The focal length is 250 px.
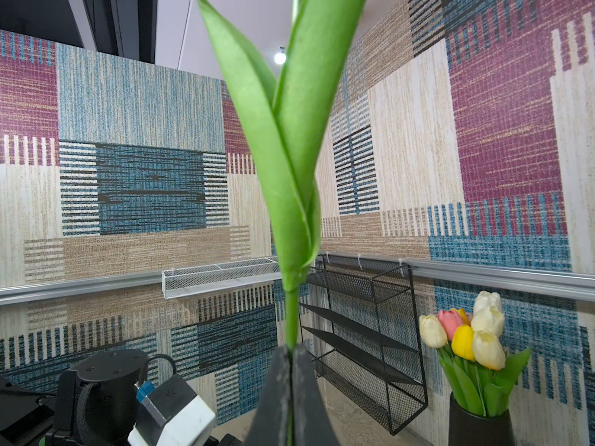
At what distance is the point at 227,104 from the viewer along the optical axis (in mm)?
785

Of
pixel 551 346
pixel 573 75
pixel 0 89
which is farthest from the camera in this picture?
pixel 0 89

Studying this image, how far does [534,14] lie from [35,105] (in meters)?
0.96

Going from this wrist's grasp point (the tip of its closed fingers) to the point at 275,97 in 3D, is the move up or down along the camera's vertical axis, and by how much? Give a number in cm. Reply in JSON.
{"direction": "up", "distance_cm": 8.2}

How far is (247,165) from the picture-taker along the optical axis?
2.678ft

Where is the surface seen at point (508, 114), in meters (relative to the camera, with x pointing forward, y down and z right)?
(0.426, -0.170, 0.349)

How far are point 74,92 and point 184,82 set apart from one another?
0.26 meters

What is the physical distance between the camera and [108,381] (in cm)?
21.5

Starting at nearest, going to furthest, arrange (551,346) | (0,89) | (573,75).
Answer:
(573,75) → (551,346) → (0,89)

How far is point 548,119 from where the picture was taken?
0.39 m

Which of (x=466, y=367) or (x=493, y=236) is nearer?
(x=466, y=367)

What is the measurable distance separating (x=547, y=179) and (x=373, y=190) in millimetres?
335

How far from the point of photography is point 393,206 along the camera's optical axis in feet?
2.08

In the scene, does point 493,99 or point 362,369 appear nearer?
point 493,99

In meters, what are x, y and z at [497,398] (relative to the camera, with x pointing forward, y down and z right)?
(0.343, 0.217, 0.263)

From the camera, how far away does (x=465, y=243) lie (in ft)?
1.66

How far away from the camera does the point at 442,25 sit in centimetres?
49.2

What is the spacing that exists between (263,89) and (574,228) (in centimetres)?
52.1

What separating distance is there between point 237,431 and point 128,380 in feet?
1.83

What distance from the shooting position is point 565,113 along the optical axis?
1.225 feet

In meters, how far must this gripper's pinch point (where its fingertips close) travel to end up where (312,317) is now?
0.85

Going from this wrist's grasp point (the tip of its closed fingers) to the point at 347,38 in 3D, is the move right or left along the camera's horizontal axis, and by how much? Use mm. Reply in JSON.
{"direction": "right", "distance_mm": 16}

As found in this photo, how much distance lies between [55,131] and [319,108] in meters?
0.78

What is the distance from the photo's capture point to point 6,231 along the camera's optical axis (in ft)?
1.70

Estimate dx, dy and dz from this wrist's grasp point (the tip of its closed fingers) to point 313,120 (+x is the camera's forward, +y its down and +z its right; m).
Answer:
(-0.027, -0.075, 0.008)

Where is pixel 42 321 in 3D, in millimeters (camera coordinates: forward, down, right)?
(545, 205, -569)

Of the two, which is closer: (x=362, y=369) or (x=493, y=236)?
(x=493, y=236)
